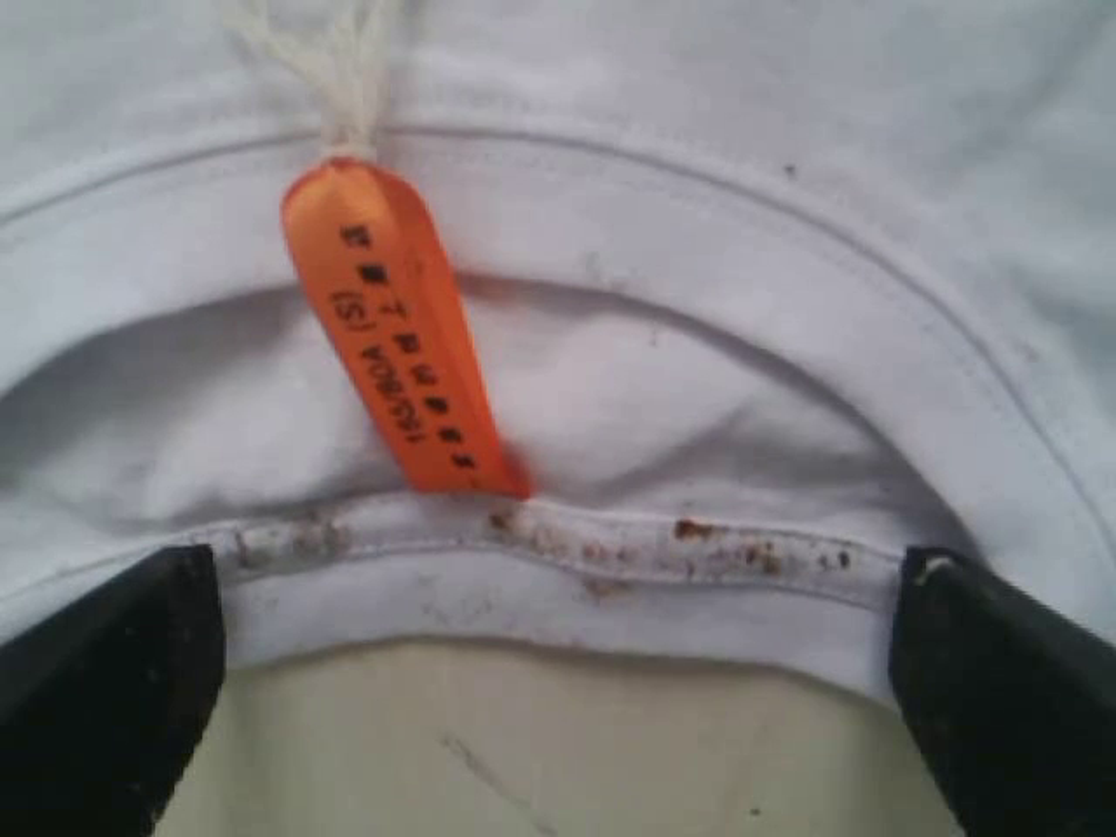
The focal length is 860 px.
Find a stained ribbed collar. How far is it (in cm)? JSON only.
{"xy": [576, 558], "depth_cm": 12.9}
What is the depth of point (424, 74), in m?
0.111
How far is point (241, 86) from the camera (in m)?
0.113
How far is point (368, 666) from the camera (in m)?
0.145
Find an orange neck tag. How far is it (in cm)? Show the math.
Location: (393, 333)
Endpoints: (344, 362), (462, 313)
Size in the image = sqrt((462 - 344)^2 + (362 - 313)^2) = 128 px
Real size: about 1.6 cm
Depth = focal length * real size / size in the image = 860 * 1.6 / 128 = 10.8 cm
